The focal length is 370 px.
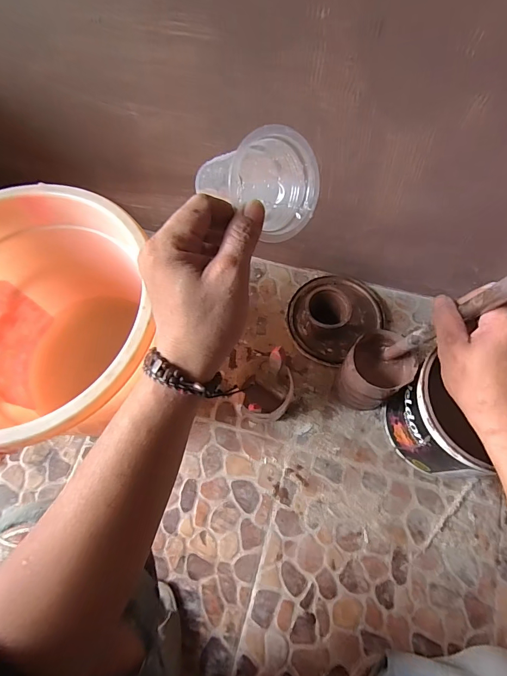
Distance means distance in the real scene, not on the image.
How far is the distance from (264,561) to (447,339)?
17.47 inches

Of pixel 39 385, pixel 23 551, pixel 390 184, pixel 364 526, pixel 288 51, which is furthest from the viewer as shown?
pixel 39 385

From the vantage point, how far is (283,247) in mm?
674

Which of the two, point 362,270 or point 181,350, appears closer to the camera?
point 181,350

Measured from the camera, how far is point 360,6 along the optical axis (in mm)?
351

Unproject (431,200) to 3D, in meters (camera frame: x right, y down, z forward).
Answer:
(0.253, -0.195, 0.532)

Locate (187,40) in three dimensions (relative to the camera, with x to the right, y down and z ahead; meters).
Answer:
(-0.074, -0.335, 0.422)

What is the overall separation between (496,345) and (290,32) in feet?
1.19

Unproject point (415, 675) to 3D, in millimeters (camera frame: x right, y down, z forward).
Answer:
(119, 248, 276)

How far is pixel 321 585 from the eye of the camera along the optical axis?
0.55m

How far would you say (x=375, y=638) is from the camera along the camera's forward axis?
0.52m

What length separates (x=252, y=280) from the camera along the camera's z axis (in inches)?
28.75

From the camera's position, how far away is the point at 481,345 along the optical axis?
11.07 inches

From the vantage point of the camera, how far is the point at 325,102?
434 mm

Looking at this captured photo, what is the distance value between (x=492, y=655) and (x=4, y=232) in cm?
67.5

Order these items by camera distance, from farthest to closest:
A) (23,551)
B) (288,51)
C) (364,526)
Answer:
1. (364,526)
2. (288,51)
3. (23,551)

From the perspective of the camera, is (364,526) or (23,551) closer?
(23,551)

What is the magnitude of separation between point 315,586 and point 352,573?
0.06 meters

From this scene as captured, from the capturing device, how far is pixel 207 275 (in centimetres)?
21.7

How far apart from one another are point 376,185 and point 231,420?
42.9cm

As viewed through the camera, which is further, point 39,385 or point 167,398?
point 39,385

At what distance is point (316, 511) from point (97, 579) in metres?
0.43

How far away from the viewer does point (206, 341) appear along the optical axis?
22.3cm
